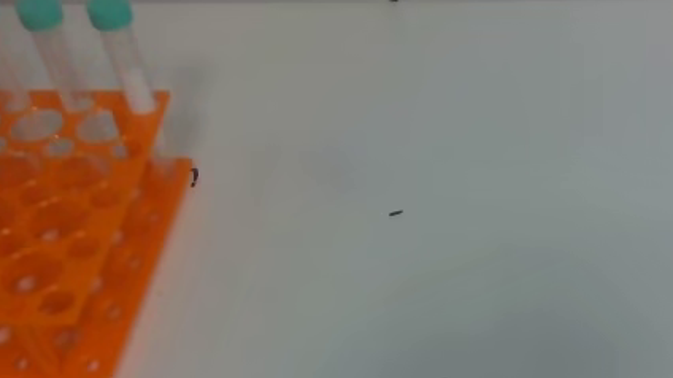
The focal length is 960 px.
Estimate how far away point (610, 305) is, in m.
0.50
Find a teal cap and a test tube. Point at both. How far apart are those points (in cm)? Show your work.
Teal cap: pixel (110, 10), depth ≈ 48.5 cm
Test tube: pixel (40, 10), depth ≈ 49.0 cm
Offset across the image ≈ 3.7 cm
Depth offset = 49.0 - 48.5 = 0.5 cm
Distance = √(offset across the image² + depth offset²) = √(3.7² + 0.5²) = 3.7 cm
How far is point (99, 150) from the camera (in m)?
0.51
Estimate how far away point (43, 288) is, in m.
0.45
